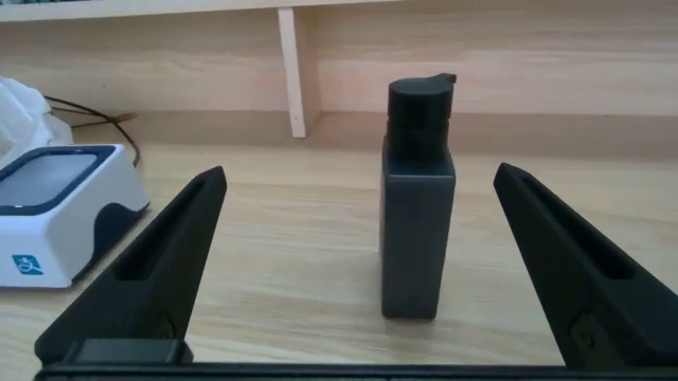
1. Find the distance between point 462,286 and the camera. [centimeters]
24.8 centimetres
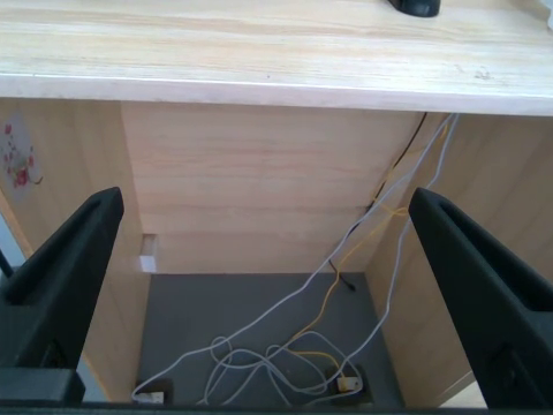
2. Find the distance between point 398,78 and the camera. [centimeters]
31.2 centimetres
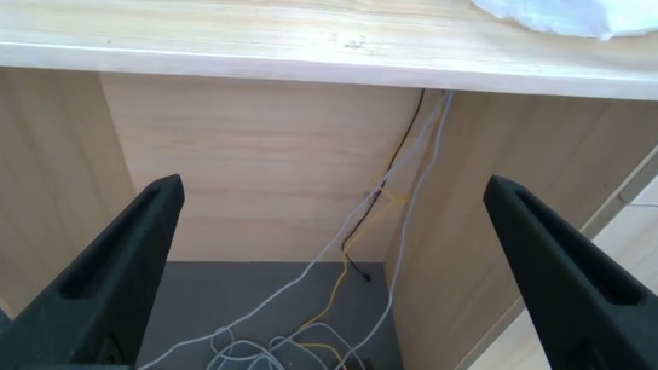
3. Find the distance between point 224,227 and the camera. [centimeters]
117.8 centimetres
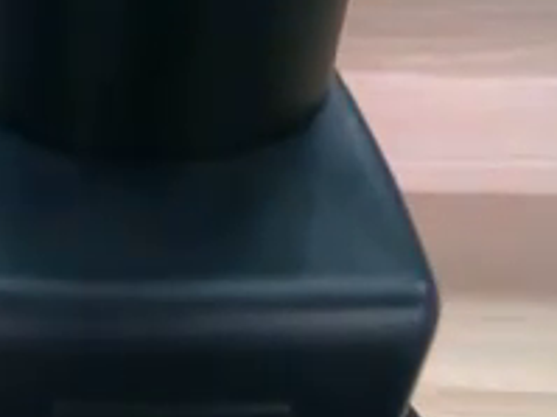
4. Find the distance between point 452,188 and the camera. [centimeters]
62.4 centimetres
